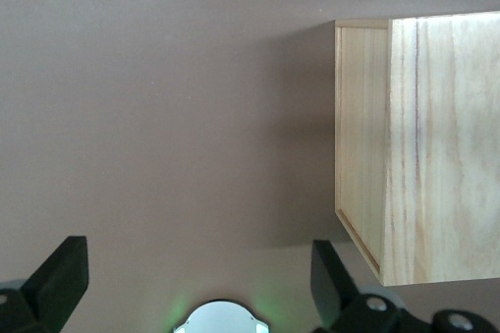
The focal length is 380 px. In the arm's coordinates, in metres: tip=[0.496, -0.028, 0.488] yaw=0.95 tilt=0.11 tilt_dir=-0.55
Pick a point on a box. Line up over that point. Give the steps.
Box: at (437, 144)
Going straight down, the gripper lands at: (215, 97)
Offset right in the picture ≈ 0.267 m
Offset up in the picture ≈ -0.033 m
Picture right, in the arm's axes = (cos(yaw), sin(yaw)) = (cos(0.95), sin(0.95)) = (0.582, 0.813)
Picture up, in the arm's axes = (-sin(yaw), cos(yaw)) = (-0.813, 0.582)
Move = offset right · picture right + offset up · picture up = 0.267 · (0.582, 0.813) + (-0.033) · (-0.813, 0.582) = (0.182, 0.198) m
Target = tip + move = (0.496, -0.028) + (0.182, 0.198) = (0.678, 0.170) m
Length of the move = √(0.182² + 0.198²) = 0.269 m
Lined up already (within 0.02 m)? 0.269 ≥ 0.02, so no
